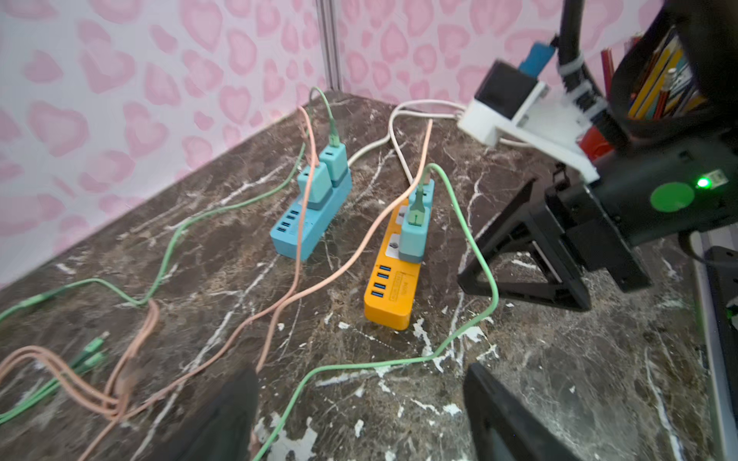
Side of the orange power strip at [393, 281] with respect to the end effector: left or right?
I'd say right.
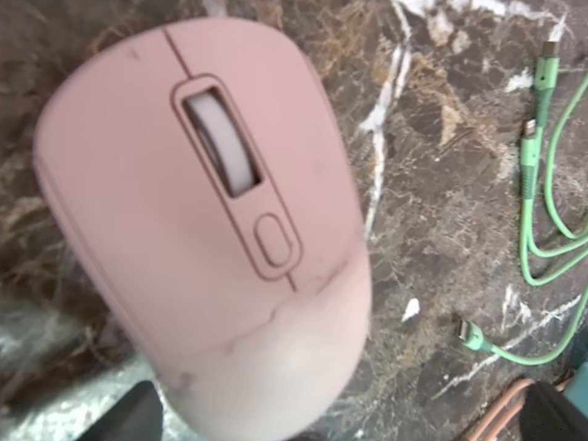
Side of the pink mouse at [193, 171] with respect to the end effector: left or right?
I'd say left.
